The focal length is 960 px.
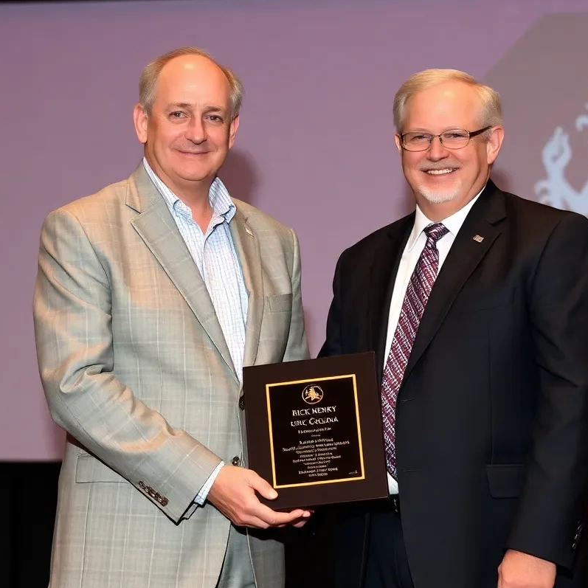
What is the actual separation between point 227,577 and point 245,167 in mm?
2156

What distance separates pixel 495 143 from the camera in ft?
8.18

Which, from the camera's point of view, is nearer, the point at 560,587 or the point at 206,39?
the point at 560,587

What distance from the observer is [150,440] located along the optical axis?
7.05 ft

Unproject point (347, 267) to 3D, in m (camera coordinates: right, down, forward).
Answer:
(0.15, -0.07, 2.65)

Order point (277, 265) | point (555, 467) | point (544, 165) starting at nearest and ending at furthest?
point (555, 467) < point (277, 265) < point (544, 165)

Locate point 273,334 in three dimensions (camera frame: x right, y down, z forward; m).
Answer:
(-0.05, 0.10, 2.39)

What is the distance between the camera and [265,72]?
13.5 feet

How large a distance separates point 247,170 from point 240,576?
2.14 metres

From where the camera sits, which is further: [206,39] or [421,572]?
[206,39]

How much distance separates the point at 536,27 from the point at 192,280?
229cm

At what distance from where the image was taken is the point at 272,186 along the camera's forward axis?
407 centimetres

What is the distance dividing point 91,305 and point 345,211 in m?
1.96

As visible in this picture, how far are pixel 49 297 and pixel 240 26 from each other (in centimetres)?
220

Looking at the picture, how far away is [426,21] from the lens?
400 centimetres

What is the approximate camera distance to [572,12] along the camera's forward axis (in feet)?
12.8

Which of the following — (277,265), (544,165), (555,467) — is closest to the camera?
(555,467)

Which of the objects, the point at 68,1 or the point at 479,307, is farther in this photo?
the point at 68,1

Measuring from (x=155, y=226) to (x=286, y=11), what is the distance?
2057 millimetres

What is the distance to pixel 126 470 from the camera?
2.16m

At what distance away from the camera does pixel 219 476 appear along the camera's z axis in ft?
7.08

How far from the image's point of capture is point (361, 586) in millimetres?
2300

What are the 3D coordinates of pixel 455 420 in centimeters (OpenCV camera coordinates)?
(37, 29, 218)
